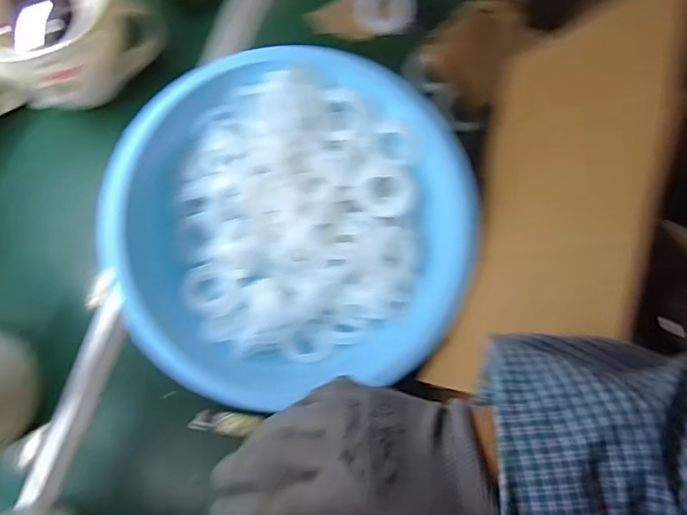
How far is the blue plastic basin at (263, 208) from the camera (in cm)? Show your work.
Opposite edges: (95, 229), (479, 229)
Actual size ≈ 42.9 cm
Size in the image = 479 - 95 = 384 px
Focal length ≈ 500 px
Depth = focal length * actual size / size in the image = 500 * 42.9 / 384 = 55.9 cm
